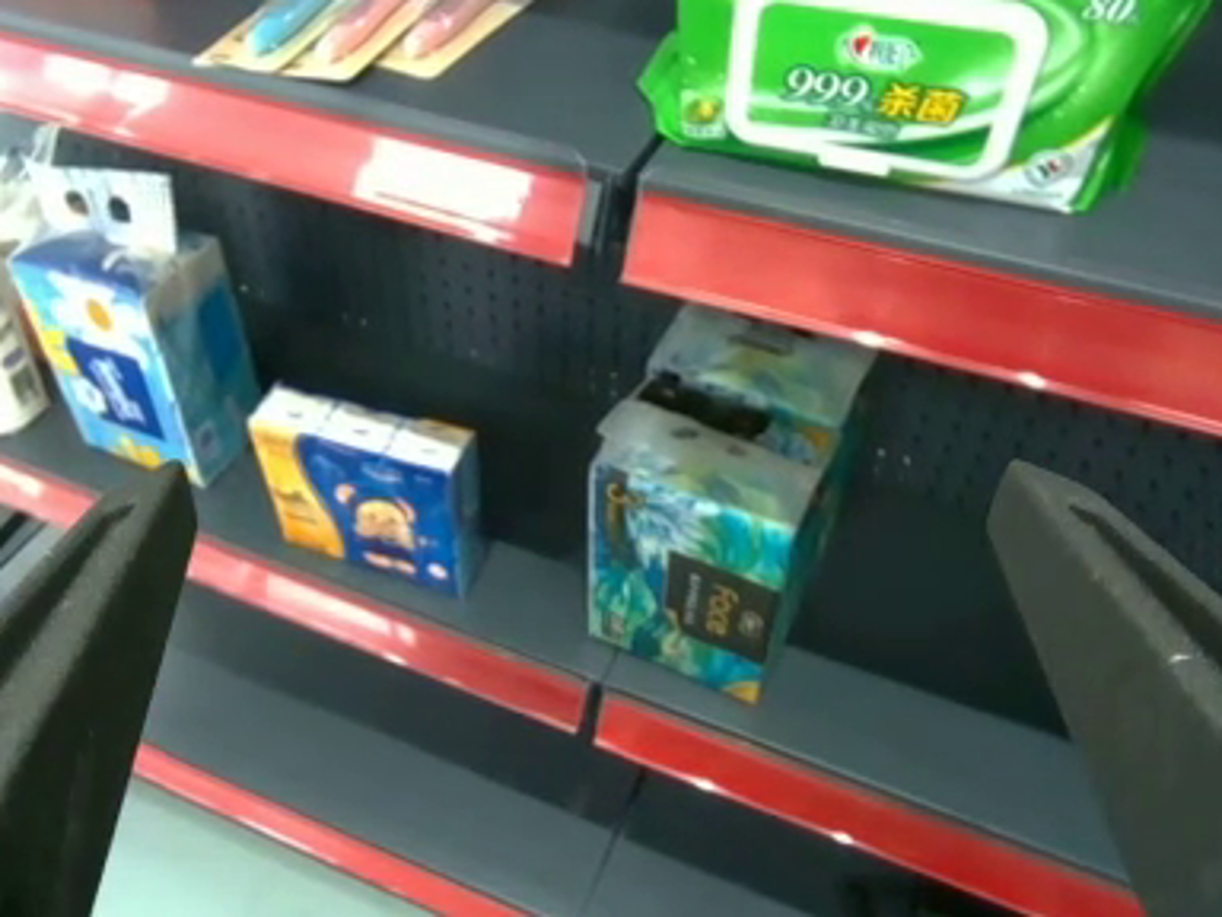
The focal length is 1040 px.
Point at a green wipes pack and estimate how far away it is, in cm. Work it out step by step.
Position in the image: (921, 65)
Endpoints: (644, 81), (1150, 81)
Apparent size = 1150 - 644 = 506 px
Physical size ≈ 20.8 cm
Depth = focal length × physical size / apparent size = 1040 × 20.8 / 506 = 42.8 cm
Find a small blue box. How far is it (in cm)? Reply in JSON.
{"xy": [128, 310], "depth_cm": 74.4}
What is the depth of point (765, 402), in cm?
64.6
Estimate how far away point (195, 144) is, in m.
0.524
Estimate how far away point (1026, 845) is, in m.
0.656
